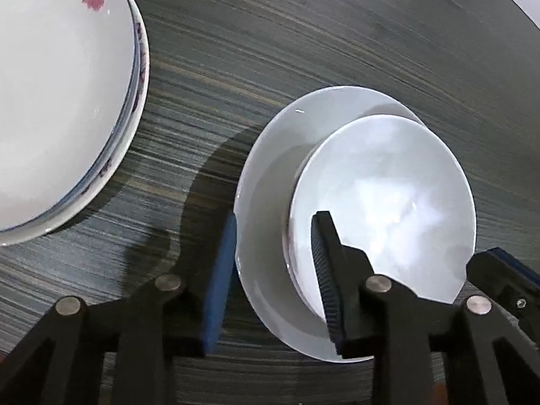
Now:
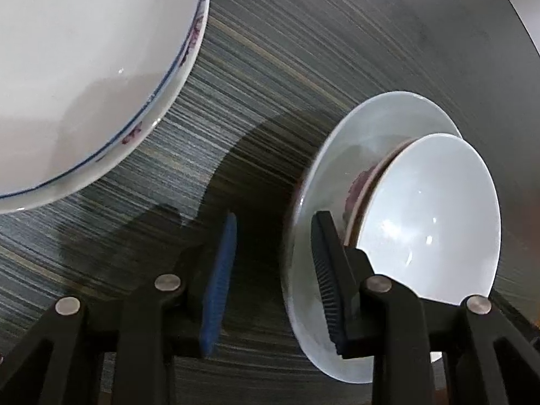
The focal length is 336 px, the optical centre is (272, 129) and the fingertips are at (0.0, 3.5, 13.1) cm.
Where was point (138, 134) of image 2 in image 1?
[110, 167]
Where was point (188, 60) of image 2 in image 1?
[139, 102]
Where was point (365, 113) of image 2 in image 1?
[295, 111]
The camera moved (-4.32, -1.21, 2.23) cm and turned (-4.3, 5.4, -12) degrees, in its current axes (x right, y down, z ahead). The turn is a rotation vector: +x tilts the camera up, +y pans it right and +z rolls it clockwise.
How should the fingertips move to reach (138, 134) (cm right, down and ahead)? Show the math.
In image 1: (110, 167)
Lens distortion: too large to triangulate
Depth ≈ 11.7 cm
Right of the camera ≈ -4.9 cm
Down from the camera ≈ 0.2 cm
From the fingertips = (right, down, depth) - fingertips = (-4.9, 0.2, 11.7) - (0.0, 3.5, 13.1) = (-4.9, -3.3, -1.4) cm
Between the fingers? no
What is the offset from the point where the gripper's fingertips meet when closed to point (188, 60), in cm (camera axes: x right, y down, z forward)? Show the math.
In image 1: (139, 102)
Lens distortion: too large to triangulate
Depth ≈ 12.9 cm
Right of the camera = (x - centre x) · depth / focal length = (188 - 272) · 12.9 / 336 = -3.2 cm
Down from the camera = (y - centre y) · depth / focal length = (60 - 129) · 12.9 / 336 = -2.6 cm
From the fingertips = (right, down, depth) - fingertips = (-3.2, -2.6, 12.9) - (0.0, 3.5, 13.1) = (-3.2, -6.1, -0.2) cm
Between the fingers? no
